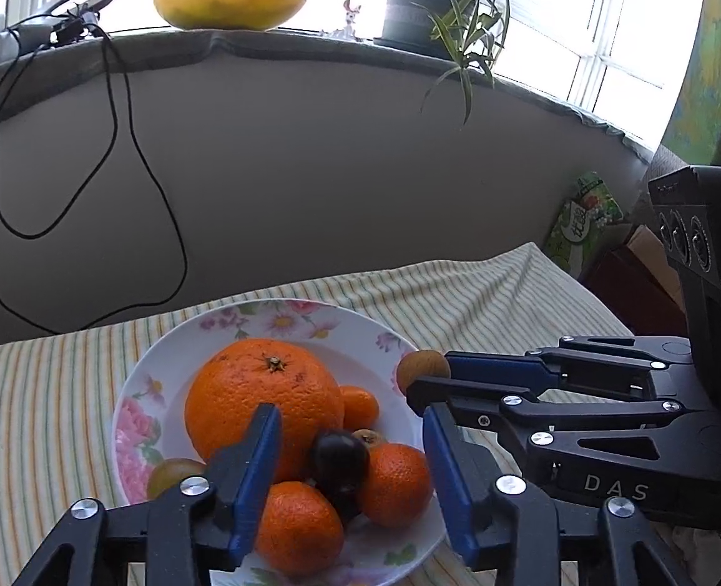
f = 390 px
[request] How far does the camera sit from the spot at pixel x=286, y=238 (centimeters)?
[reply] Depth: 50.5cm.
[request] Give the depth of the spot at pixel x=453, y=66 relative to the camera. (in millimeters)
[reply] Depth: 449mm.
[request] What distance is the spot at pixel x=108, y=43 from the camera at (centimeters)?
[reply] The camera is 25.5cm from the spot at pixel x=108, y=43.
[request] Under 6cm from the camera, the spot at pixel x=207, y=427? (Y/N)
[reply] N
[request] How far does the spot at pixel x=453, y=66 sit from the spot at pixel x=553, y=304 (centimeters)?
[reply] About 34.0cm, straight-line.
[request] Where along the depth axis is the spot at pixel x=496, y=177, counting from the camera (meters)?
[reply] It's 0.620m away.
